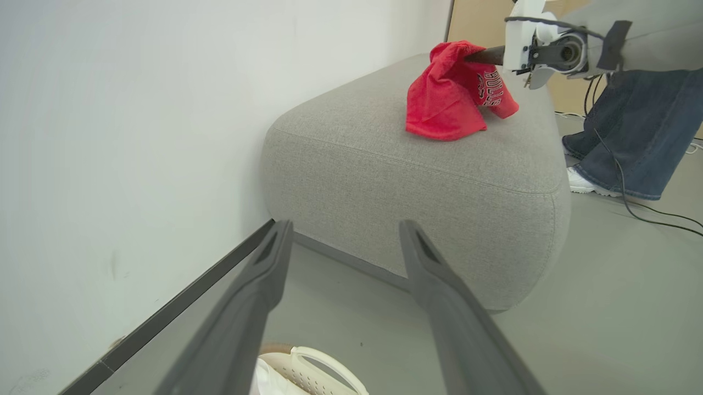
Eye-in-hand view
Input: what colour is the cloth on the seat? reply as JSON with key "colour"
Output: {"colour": "red"}
Input: camera to the point at <73, 241> distance pls
Round it. Reply in plain English.
Output: 36 cm, roughly.
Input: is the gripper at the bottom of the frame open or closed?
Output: Open
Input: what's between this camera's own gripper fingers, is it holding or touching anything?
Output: The gripper isn't holding or touching anything.
Input: Calculate the distance from the grey seat at <417, 165> to the point at <651, 239>. Round it. Reply in plain English.
Output: roughly 88 cm
Input: How far away does the grey seat at <417, 165> sit from the point where this was shot? Round it. Reply in plain English.
Output: Looks like 41 cm.
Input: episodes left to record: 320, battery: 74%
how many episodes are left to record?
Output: There are 320 episodes left to record.
